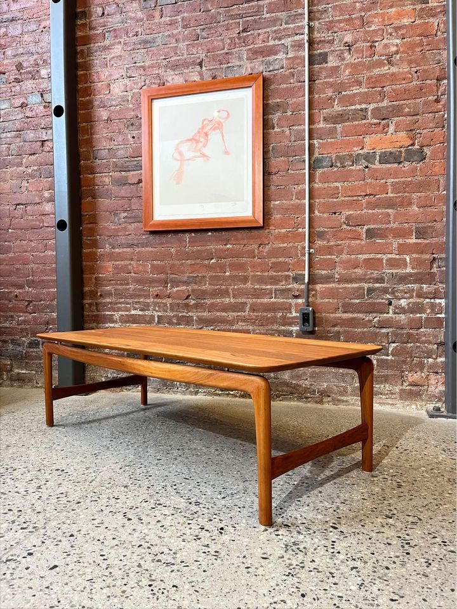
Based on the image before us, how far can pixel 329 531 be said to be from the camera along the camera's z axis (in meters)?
1.24

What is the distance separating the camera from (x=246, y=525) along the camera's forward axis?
4.18 feet

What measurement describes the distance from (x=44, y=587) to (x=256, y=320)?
71.8 inches

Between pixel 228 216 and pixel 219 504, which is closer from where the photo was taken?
pixel 219 504

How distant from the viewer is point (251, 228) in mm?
2641

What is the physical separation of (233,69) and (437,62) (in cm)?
110

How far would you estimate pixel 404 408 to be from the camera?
243 cm

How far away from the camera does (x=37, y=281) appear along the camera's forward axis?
9.97 ft

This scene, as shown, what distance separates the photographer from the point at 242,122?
2.60 m

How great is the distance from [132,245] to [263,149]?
3.34 feet

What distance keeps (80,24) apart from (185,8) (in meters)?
0.73

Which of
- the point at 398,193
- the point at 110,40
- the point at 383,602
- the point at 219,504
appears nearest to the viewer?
the point at 383,602

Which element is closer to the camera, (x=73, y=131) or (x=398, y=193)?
(x=398, y=193)

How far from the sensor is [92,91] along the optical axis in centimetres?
291

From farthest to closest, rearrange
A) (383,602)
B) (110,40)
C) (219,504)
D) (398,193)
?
1. (110,40)
2. (398,193)
3. (219,504)
4. (383,602)

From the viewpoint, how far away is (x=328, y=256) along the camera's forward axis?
99.3 inches

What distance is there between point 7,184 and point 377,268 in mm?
2512

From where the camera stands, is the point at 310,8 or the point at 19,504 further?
the point at 310,8

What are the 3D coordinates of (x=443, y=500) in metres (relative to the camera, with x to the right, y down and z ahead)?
(0.68, 0.62, 1.41)

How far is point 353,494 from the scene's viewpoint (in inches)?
57.2

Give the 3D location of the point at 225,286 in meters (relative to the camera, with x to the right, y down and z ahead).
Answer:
(-0.02, -0.11, 2.71)

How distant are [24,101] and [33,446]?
2325 millimetres

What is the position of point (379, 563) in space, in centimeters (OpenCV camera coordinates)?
(37, 63, 109)
